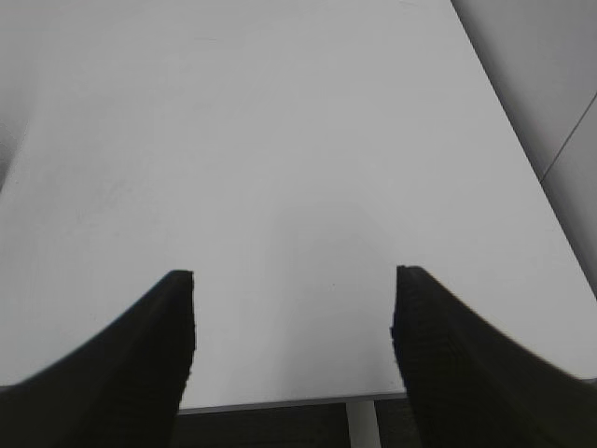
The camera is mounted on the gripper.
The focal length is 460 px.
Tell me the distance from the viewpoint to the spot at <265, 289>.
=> Approximately 37.2cm.
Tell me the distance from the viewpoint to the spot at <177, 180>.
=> Approximately 43.8cm.
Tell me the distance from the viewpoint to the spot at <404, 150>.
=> Approximately 46.2cm.
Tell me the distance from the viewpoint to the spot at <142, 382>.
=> Approximately 8.5cm.
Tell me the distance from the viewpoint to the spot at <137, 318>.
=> Approximately 9.2cm.
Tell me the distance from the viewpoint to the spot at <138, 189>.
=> Approximately 43.2cm.
